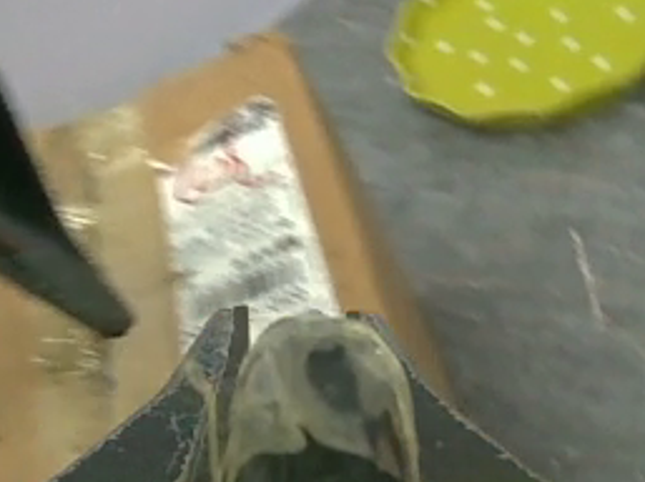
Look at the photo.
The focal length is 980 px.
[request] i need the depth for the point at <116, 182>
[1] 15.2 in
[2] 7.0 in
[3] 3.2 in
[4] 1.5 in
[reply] 1
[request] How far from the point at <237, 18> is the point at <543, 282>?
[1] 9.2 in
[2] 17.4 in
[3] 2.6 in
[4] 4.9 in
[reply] 2
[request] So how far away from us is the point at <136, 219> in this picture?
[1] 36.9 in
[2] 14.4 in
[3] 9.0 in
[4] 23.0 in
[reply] 2
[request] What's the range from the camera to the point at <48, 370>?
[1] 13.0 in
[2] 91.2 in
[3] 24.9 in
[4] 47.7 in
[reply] 1
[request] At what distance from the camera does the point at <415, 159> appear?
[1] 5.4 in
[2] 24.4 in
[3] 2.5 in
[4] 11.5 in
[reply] 2
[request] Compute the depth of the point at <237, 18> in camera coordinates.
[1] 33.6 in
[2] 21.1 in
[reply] 1
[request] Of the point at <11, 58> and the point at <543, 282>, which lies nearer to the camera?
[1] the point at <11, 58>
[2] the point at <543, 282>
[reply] 2
